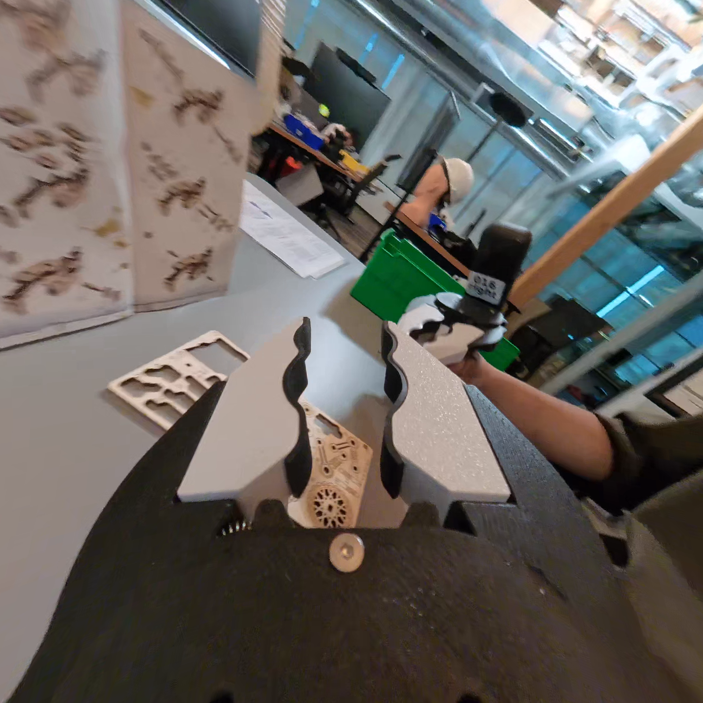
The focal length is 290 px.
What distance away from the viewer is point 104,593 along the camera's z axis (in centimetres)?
4.9

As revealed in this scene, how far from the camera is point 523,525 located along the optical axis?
5.8 cm

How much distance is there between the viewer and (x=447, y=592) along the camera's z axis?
1.80 inches

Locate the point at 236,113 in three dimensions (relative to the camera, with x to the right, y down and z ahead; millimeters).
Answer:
(-83, -172, 214)

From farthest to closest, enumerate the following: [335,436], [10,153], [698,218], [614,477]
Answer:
[698,218] → [614,477] → [335,436] → [10,153]

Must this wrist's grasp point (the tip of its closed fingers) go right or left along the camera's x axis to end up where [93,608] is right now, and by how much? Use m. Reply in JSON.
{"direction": "left", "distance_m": 0.041}

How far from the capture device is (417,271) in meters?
0.441

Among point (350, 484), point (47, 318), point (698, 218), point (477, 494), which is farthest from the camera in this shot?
point (698, 218)

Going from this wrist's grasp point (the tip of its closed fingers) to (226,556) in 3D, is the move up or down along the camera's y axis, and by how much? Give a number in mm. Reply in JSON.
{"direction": "down", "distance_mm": 49}

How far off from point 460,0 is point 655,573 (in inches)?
219.13

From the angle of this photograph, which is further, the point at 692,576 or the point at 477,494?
the point at 692,576

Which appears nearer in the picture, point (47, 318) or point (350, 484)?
point (47, 318)

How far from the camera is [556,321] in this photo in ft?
7.234

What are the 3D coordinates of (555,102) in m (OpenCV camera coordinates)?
(2.682, -3.263, 3.868)

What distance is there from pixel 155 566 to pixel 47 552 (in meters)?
0.103

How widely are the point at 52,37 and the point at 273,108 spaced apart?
204 mm

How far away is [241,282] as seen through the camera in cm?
32.1

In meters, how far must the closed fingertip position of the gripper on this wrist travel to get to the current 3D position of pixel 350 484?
0.124

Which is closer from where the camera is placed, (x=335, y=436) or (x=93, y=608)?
(x=93, y=608)

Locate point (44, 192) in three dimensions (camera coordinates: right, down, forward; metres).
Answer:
(-0.146, -0.076, 0.140)

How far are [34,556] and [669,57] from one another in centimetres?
465.8

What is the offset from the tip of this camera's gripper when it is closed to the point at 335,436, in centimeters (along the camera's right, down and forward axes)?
(-1.3, 8.3, 8.8)

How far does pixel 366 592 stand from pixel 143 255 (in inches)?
9.07

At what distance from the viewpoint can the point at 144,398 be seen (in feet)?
0.548

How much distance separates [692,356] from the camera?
7.878 feet

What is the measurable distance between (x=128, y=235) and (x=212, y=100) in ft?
0.349

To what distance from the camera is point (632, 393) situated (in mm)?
2529
